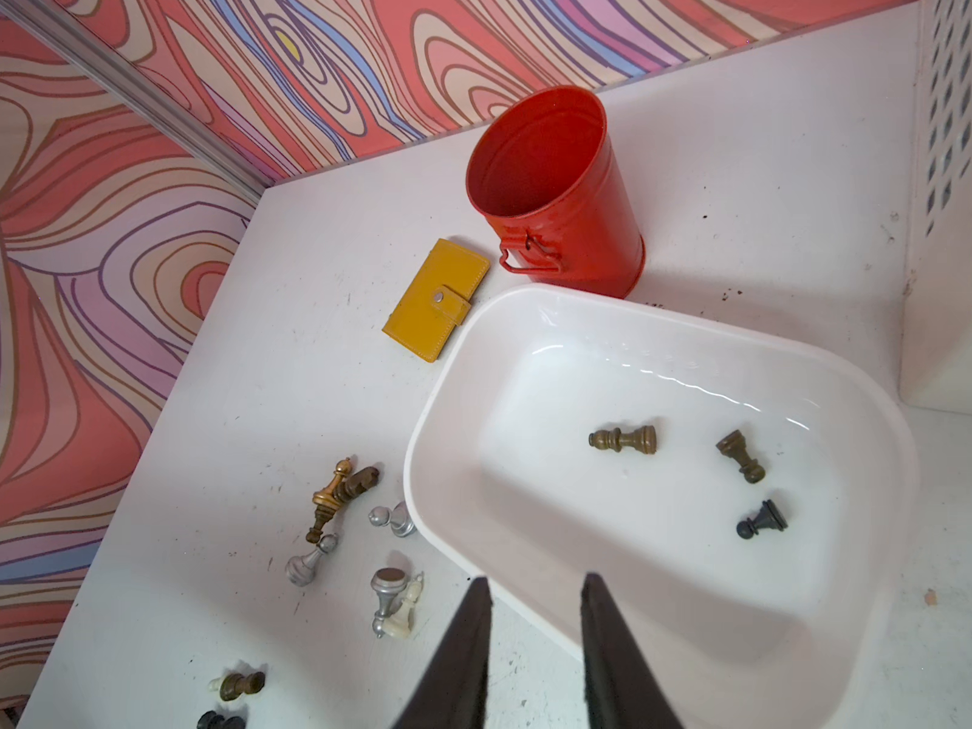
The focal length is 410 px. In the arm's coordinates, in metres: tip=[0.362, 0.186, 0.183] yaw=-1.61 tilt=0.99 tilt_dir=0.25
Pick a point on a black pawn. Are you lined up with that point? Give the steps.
Black pawn: at (763, 518)
Spot straight below the gripper: (660, 588)
Gap right in the image ≈ 0.061 m
Gap up in the image ≈ 0.032 m
Image right, in the arm's axes = (cos(yaw), sin(yaw)) = (cos(-1.61), sin(-1.61)) = (-0.039, -0.999)
Image up, in the arm's axes = (-sin(yaw), cos(yaw)) = (0.999, -0.039)
Move = gap right · image right + gap up · image up = 0.061 · (-0.039, -0.999) + 0.032 · (0.999, -0.039) = (0.030, -0.062) m
Target = tip + move = (0.362, 0.186) + (0.030, -0.062) = (0.392, 0.124) m
Length of the move = √(0.030² + (-0.062)²) = 0.069 m
Lined up (within 0.02 m)? 0.069 ≥ 0.02, so no
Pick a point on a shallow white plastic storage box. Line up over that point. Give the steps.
Shallow white plastic storage box: at (449, 410)
Spot straight below the gripper: (660, 588)
Gap right in the image ≈ -0.127 m
Gap up in the image ≈ 0.105 m
Image right, in the arm's axes = (cos(yaw), sin(yaw)) = (cos(-1.61), sin(-1.61)) = (-0.039, -0.999)
Image up, in the arm's axes = (-sin(yaw), cos(yaw)) = (0.999, -0.039)
Move = gap right · image right + gap up · image up = -0.127 · (-0.039, -0.999) + 0.105 · (0.999, -0.039) = (0.110, 0.123) m
Target = tip + move = (0.362, 0.186) + (0.110, 0.123) = (0.472, 0.309) m
Length of the move = √(0.110² + 0.123²) = 0.165 m
Lined up before the move (within 0.02 m)? 0.165 ≥ 0.02, so no
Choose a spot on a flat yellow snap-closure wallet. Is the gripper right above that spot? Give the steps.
Flat yellow snap-closure wallet: at (435, 301)
Spot straight below the gripper: (660, 588)
Gap right in the image ≈ -0.176 m
Gap up in the image ≈ 0.222 m
Image right, in the arm's axes = (cos(yaw), sin(yaw)) = (cos(-1.61), sin(-1.61)) = (-0.039, -0.999)
Image up, in the arm's axes = (-sin(yaw), cos(yaw)) = (0.999, -0.039)
Move = gap right · image right + gap up · image up = -0.176 · (-0.039, -0.999) + 0.222 · (0.999, -0.039) = (0.229, 0.167) m
Target = tip + move = (0.362, 0.186) + (0.229, 0.167) = (0.591, 0.353) m
Length of the move = √(0.229² + 0.167²) = 0.283 m
Lined up (within 0.02 m)? 0.283 ≥ 0.02, so no
